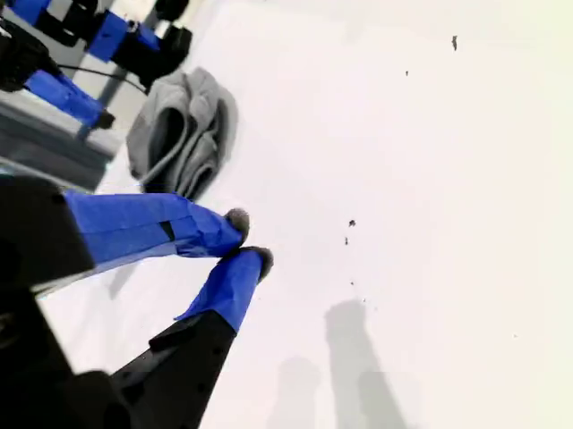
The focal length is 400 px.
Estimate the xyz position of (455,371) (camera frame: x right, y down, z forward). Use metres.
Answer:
(0.048, 0.046, 0.119)

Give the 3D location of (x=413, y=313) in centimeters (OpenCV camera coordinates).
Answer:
(4.1, 3.3, 13.5)

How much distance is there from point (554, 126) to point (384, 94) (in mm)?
82

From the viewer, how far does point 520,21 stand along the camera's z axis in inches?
5.73

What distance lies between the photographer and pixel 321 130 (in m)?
0.219

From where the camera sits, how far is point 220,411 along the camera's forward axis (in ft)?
0.618

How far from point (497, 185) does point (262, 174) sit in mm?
148

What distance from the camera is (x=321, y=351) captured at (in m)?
0.158

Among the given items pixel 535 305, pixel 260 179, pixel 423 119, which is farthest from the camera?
pixel 260 179

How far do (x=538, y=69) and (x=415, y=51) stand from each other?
0.062 m

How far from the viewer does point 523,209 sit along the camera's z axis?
12.1cm

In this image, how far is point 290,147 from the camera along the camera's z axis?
23.8 centimetres

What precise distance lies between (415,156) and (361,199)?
29mm

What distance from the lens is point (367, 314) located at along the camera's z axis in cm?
14.9

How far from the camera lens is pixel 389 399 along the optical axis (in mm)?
130

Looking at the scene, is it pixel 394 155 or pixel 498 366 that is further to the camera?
pixel 394 155

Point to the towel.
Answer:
[183, 134]

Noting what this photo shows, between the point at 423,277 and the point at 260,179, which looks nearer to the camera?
the point at 423,277
